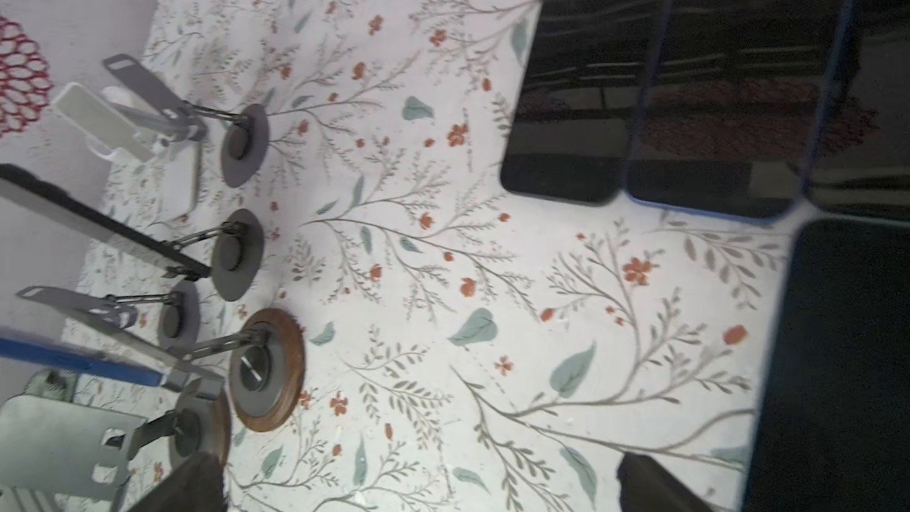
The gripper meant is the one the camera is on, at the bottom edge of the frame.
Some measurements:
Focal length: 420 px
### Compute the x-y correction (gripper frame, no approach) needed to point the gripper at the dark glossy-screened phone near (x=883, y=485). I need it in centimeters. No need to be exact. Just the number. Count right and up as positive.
[+17, -5]

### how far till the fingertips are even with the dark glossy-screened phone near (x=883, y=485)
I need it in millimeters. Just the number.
38

